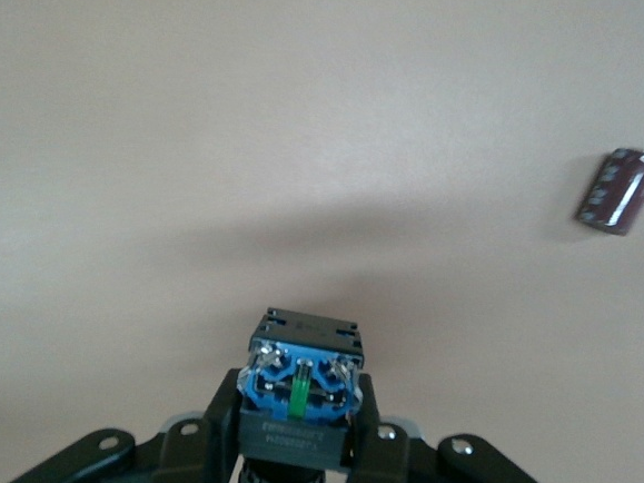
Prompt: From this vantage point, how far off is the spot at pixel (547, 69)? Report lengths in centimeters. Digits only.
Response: 28

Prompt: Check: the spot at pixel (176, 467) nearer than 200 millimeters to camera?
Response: Yes

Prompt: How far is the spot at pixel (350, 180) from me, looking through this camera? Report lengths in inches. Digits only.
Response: 12

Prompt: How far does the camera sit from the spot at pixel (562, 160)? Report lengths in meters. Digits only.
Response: 0.29

